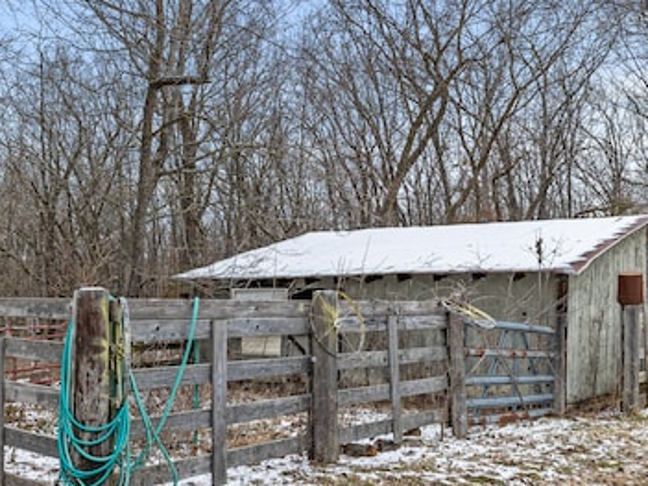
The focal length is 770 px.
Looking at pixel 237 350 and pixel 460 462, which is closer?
pixel 460 462

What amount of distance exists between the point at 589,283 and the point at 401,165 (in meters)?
12.1

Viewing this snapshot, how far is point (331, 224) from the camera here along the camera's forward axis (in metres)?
21.8

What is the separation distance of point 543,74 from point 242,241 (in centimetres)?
1208

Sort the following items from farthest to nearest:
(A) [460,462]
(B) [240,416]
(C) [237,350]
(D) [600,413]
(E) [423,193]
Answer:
(E) [423,193] > (C) [237,350] > (D) [600,413] > (A) [460,462] > (B) [240,416]

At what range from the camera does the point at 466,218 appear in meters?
25.5

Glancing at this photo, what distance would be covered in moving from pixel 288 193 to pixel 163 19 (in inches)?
585

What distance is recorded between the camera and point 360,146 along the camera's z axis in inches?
1000

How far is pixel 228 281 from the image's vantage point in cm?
1402

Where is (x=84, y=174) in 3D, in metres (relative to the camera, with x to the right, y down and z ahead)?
(-4.84, -1.38, 15.12)

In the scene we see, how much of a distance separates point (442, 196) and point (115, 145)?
13.7m

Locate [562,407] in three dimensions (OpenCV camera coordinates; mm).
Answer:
(3170, 2214, 10673)

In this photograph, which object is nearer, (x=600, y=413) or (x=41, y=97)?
(x=600, y=413)

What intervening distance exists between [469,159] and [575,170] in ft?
14.8

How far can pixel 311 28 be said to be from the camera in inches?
942

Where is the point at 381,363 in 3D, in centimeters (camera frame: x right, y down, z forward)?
(55, 119, 767)

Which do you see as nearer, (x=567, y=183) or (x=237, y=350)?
(x=237, y=350)

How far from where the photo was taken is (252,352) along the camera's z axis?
1349 cm

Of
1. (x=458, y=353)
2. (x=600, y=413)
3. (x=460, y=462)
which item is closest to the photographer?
(x=460, y=462)

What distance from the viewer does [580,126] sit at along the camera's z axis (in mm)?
26336

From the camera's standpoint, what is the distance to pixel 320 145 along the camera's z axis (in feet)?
78.9

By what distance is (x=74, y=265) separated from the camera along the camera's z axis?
42.6 ft

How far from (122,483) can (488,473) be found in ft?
11.0
